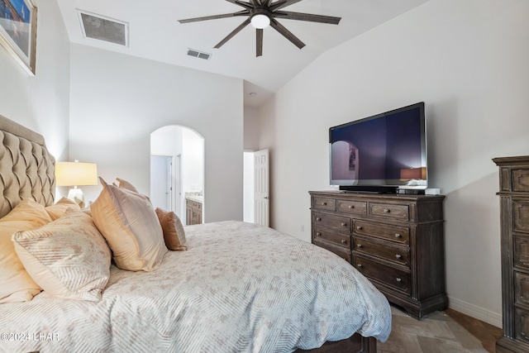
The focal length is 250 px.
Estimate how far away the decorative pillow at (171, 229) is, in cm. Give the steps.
Endpoints: (156, 208), (186, 250)
True size ≈ 34.3 cm
Size in pixels = √((186 − 156)² + (250 − 208)²) = 52 px
Distance = focal length × true size / size in pixels = 250 × 34.3 / 52 = 164.9 cm
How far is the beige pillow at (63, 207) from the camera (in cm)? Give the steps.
Endpoints: (48, 213), (75, 201)
True size ≈ 19.3 cm
Size in pixels = √((75 − 48)² + (213 − 201)²) = 30 px
Distance = focal length × true size / size in pixels = 250 × 19.3 / 30 = 160.8 cm
